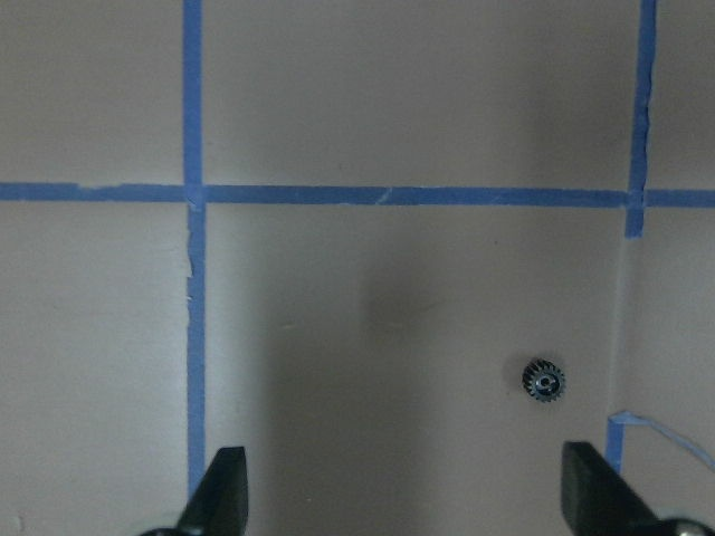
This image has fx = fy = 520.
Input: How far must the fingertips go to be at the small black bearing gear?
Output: approximately 16.3 centimeters
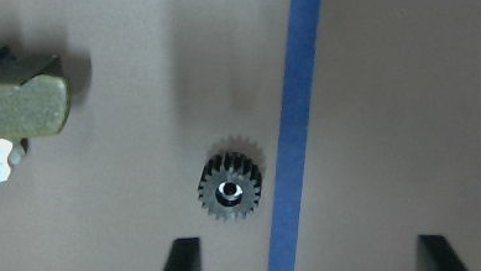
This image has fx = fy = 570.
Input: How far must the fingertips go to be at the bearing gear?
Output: approximately 5.0 centimeters
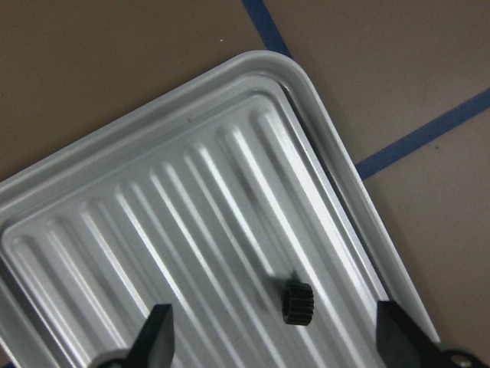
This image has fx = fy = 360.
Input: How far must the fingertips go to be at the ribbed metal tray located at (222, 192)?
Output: approximately 6.8 centimeters
